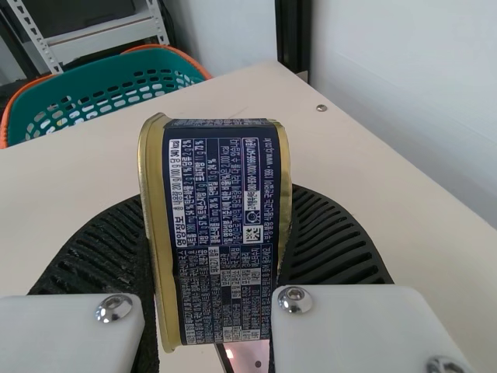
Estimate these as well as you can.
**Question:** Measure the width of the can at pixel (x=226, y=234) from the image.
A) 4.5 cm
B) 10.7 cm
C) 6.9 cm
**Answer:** A

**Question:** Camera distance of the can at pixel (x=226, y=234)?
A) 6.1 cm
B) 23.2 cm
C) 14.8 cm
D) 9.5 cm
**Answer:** D

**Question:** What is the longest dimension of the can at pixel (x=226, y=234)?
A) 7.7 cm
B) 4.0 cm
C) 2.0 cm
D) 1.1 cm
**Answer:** A

